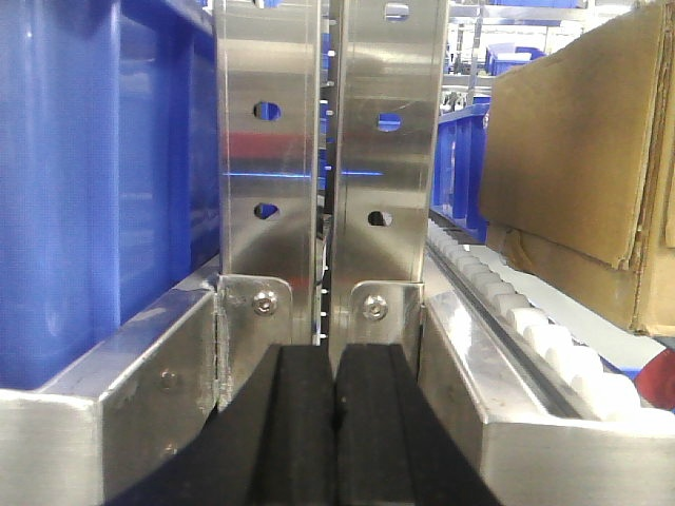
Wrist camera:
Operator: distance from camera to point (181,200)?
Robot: 0.302 m.
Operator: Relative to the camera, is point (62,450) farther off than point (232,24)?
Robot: No.
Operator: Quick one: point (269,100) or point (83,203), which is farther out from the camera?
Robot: Point (269,100).
